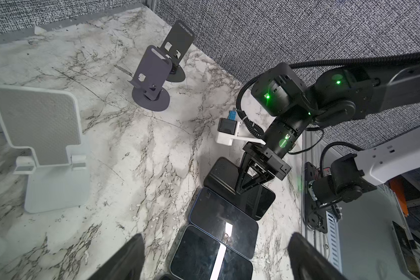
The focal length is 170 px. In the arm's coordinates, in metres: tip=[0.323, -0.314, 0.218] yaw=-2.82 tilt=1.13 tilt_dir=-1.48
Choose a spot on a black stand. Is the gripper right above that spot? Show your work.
Black stand: at (180, 36)
Spot straight below the gripper: (152, 263)
Error right in the picture ≈ -0.037 m (as if seen from straight overhead; perspective puts the point's pixel right of the landing spot)
Error up in the picture ≈ 0.420 m
Picture right, in the arm's axes = (cos(yaw), sin(yaw)) = (cos(-2.82), sin(-2.82)) = (-0.949, -0.316)
Picture up, in the arm's axes = (-sin(yaw), cos(yaw)) = (0.316, -0.949)
Move = error right × picture right + error up × picture up = -0.037 × (-0.949, -0.316) + 0.420 × (0.316, -0.949) = (0.168, -0.387) m
Goal = tip + move = (0.323, -0.314) + (0.168, -0.387) = (0.491, -0.701) m
Distance to move = √(0.168² + (-0.387)²) = 0.422 m
Lined up (within 0.02 m)? 0.422 ≥ 0.02, so no
